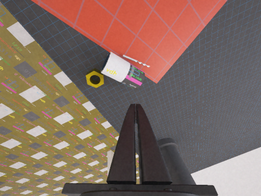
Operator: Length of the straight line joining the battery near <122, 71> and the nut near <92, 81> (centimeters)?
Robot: 5.9
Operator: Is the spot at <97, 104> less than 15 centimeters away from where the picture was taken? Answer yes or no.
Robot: No.
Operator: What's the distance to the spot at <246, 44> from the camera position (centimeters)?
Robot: 19.6
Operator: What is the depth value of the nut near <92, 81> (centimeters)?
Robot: 17.2
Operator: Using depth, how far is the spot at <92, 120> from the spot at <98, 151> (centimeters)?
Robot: 76.6
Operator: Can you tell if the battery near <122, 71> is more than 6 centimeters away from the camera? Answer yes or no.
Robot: Yes.
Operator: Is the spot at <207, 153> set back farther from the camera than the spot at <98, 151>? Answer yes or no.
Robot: No.
